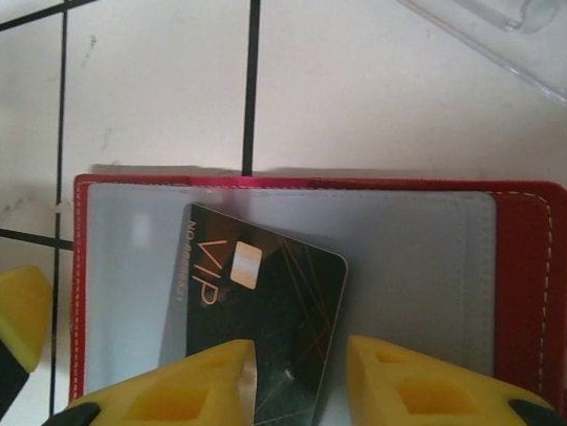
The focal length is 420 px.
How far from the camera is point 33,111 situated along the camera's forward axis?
0.187 metres

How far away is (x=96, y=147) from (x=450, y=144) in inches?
5.17

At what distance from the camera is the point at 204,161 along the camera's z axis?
5.22 inches

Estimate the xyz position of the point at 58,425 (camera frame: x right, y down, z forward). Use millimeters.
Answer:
(-33, 31, 60)

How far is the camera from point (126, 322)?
0.144m

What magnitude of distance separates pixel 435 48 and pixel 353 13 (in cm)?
2.4

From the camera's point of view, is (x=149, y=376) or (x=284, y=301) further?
(x=284, y=301)

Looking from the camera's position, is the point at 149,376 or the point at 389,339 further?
the point at 389,339

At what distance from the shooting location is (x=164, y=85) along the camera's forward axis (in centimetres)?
14.2

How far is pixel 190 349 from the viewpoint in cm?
12.6

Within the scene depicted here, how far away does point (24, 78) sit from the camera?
0.191 m

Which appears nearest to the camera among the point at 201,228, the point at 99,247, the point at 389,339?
the point at 389,339

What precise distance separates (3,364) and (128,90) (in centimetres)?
10.2

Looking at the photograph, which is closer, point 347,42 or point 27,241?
point 347,42

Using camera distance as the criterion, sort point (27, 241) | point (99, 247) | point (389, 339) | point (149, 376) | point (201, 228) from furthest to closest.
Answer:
point (27, 241) > point (99, 247) > point (201, 228) > point (389, 339) > point (149, 376)

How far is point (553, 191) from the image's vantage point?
3.19 inches

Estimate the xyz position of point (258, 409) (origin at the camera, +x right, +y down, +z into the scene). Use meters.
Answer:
(-0.007, 0.053, 0.112)

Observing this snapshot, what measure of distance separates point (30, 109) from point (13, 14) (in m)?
0.050

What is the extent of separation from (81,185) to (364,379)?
0.424 ft

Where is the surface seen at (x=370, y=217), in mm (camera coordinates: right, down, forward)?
(21, 1, 100)

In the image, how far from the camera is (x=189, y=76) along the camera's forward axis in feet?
0.446

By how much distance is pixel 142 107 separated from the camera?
0.148 m

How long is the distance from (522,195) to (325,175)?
4.7 centimetres
